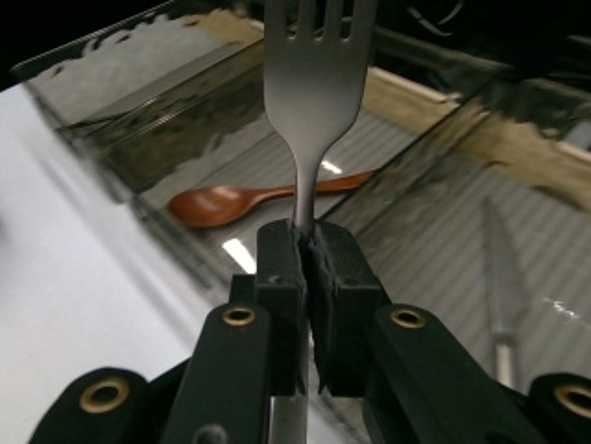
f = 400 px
Operator: Give an estimate of the distance between the brown spoon at 239,202 and the knife at 503,269. Use centimetres.
Robot: 19.3 cm
Operator: Depth estimate for the knife at 503,269, please. Use centimetres.
Robot: 28.6 cm
Operator: Could you tell me how far apart point 418,47 and point 529,110 really are in centimetres?
Robot: 9.9 cm
